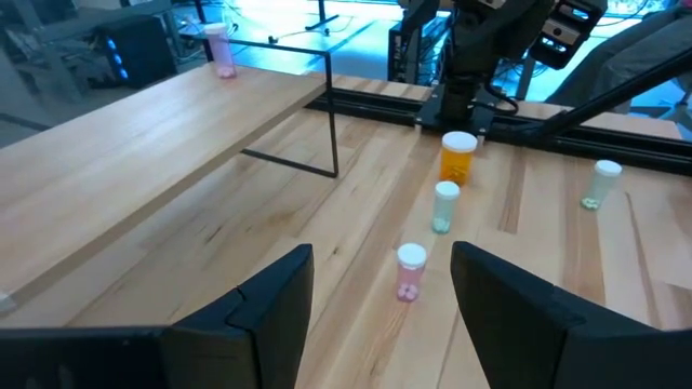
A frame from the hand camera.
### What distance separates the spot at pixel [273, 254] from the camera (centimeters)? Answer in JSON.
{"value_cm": 41.2}

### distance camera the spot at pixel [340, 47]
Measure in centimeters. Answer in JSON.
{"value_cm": 346.7}

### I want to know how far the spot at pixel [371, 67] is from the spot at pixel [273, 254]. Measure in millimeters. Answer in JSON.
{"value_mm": 2913}

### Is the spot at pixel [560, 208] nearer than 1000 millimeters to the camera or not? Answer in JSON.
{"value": true}

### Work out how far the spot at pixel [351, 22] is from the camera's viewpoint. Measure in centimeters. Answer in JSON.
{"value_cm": 400.8}

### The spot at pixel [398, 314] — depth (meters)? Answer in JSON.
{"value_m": 0.345}

